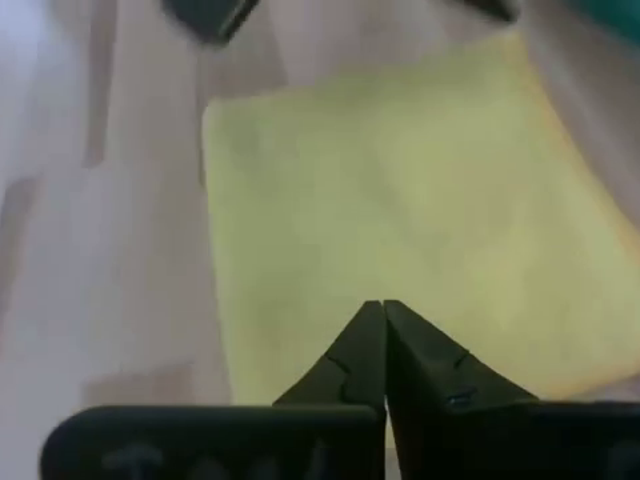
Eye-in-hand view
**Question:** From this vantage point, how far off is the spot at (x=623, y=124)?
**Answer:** 184 mm

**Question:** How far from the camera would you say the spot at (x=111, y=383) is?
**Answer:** 150 mm

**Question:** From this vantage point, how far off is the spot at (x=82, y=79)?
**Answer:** 231 mm

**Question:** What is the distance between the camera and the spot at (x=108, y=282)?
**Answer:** 169 mm

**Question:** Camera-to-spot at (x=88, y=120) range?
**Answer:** 215 mm

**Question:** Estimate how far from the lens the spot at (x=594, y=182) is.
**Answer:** 171 mm

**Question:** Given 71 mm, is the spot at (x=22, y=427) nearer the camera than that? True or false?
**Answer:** false

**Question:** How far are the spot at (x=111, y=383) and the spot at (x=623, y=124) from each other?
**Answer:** 229 mm

